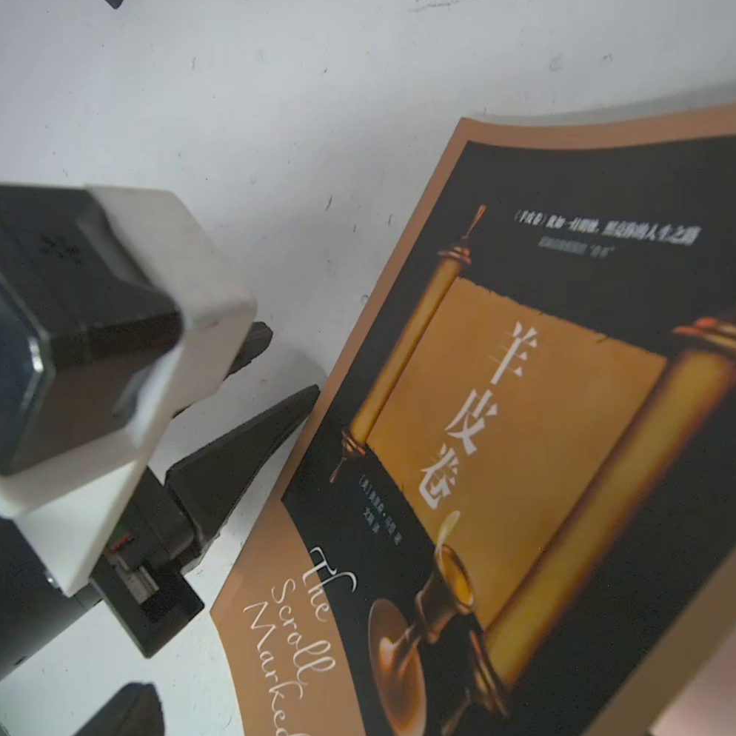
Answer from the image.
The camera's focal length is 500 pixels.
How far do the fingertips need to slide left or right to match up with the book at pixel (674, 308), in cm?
7 centimeters right
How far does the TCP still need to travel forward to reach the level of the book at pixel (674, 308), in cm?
about 3 centimeters
